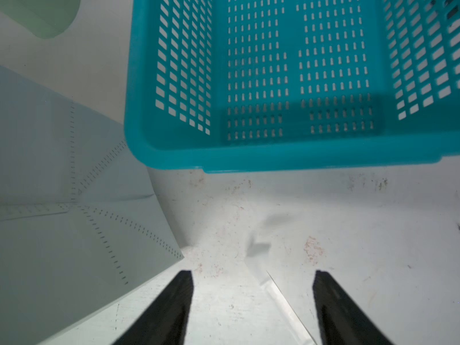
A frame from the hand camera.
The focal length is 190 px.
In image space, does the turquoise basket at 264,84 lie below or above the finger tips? above
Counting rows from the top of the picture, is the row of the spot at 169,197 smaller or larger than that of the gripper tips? smaller
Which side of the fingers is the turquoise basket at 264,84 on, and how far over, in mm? 16 millimeters right
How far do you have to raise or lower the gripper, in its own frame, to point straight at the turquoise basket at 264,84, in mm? 70 millimeters up
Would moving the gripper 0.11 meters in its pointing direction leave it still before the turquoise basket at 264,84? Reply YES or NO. YES
